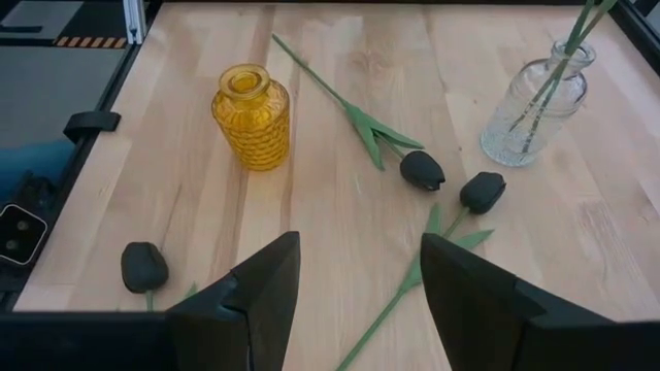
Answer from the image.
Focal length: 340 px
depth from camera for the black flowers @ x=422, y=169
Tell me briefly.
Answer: The camera depth at the black flowers @ x=422, y=169 is 32.3 cm.
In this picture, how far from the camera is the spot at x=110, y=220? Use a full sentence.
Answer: In this image, the depth of the spot at x=110, y=220 is roughly 32.4 cm.
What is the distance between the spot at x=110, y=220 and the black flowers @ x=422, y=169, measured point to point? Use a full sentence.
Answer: The segment joining the spot at x=110, y=220 and the black flowers @ x=422, y=169 has a length of 30.8 cm.
